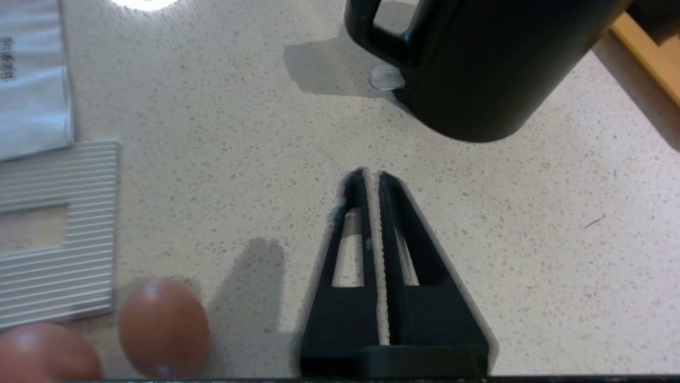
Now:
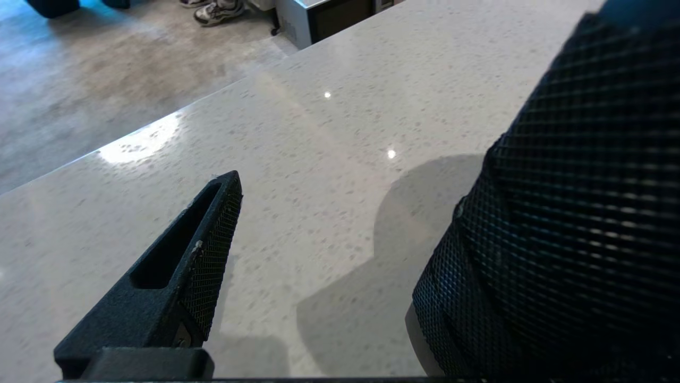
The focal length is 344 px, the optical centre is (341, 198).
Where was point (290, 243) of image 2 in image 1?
[312, 18]
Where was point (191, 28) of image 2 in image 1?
out of view
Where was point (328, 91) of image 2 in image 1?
out of view
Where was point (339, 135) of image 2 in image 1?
out of view
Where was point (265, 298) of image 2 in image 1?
[291, 38]
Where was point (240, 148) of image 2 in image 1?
out of view
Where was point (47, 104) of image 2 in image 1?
out of view
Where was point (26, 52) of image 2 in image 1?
out of view
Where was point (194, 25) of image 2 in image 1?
out of view
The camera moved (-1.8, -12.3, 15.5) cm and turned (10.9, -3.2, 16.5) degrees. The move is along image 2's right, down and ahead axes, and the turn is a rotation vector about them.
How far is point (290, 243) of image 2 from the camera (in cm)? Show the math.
Match in image 1: (312, 18)
Lens distortion: small
Corrected for the turn = (312, 18) rotated by (-10.9, 3.2, -16.5) degrees = (295, 106)
Shift in y = 106 − 243 = -137 px
Pixels from centre = 106 − 198 = -92 px
Depth = (focal length × move down − pixels from centre × move ahead) / shift = (344 × (-12.3) − (-92) × 15.5) / (-137) = (-4231.2 − (-1426)) / (-137) = -2805.2 / (-137) = 20.5 cm
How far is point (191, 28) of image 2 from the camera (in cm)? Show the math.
Match in image 1: out of view, so can't triangulate
Depth ≈ 185.5 cm
